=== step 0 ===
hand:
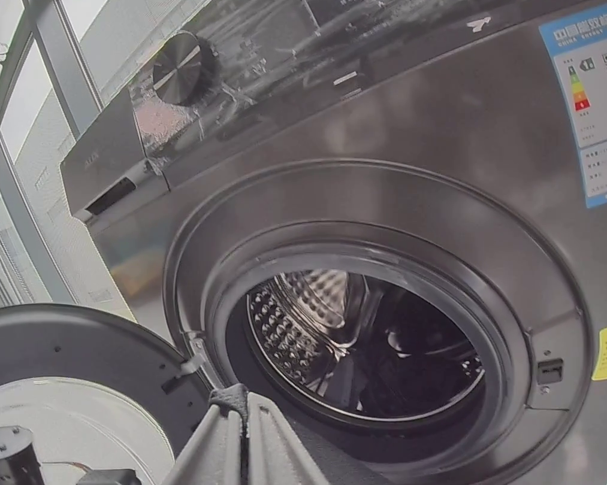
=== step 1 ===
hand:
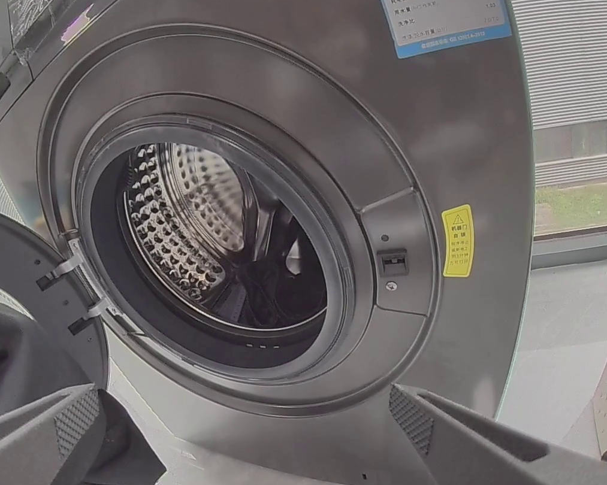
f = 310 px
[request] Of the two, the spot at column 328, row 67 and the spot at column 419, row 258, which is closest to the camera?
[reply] spot at column 328, row 67
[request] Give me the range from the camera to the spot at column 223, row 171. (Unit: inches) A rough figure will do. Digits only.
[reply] 22
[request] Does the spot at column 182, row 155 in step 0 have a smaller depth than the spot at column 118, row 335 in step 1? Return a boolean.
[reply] True
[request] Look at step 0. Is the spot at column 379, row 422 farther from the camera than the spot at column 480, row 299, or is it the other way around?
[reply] spot at column 379, row 422
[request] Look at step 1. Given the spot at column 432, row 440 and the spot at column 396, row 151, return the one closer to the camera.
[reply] spot at column 432, row 440
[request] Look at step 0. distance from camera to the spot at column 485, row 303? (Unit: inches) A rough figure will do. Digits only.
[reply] 9
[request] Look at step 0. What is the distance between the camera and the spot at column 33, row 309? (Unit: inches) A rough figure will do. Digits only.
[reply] 10
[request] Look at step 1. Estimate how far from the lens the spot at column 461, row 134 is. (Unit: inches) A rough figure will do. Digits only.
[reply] 7
